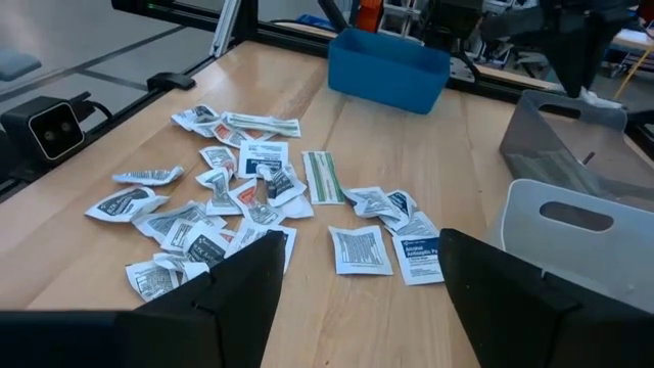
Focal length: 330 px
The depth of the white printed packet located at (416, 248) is 0.296 meters.
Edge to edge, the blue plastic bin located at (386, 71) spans 0.173 meters.
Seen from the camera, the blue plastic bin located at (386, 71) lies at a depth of 0.483 meters.
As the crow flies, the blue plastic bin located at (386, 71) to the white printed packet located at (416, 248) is 0.291 meters.
